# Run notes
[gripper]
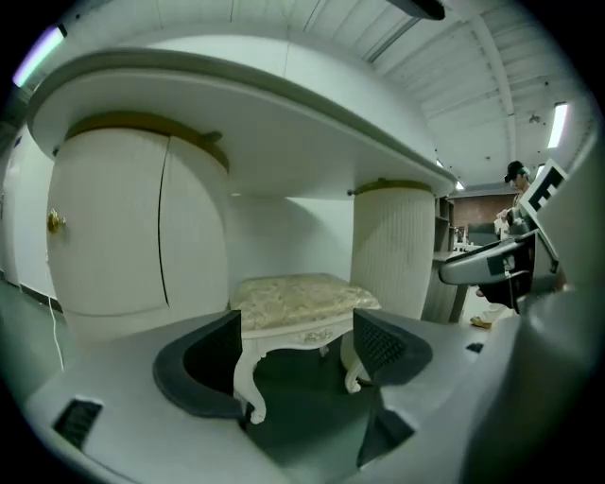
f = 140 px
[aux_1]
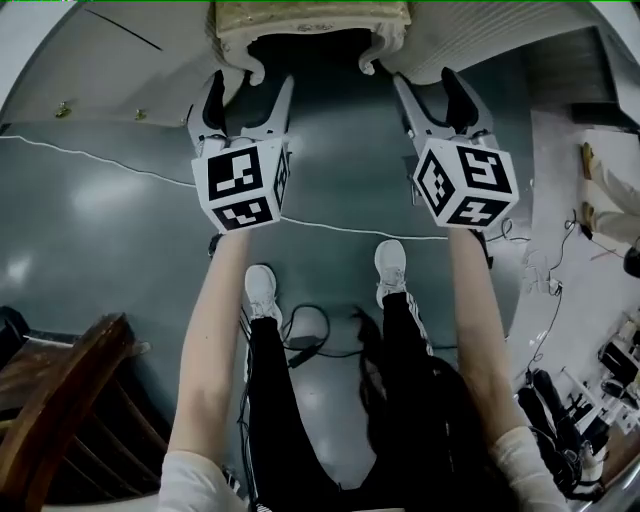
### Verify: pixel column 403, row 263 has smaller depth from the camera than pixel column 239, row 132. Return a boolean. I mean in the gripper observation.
False

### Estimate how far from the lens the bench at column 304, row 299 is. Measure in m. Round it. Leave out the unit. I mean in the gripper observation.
0.33

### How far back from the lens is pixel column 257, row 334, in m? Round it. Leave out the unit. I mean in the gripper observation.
0.23

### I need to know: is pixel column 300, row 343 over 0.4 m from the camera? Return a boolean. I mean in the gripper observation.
False

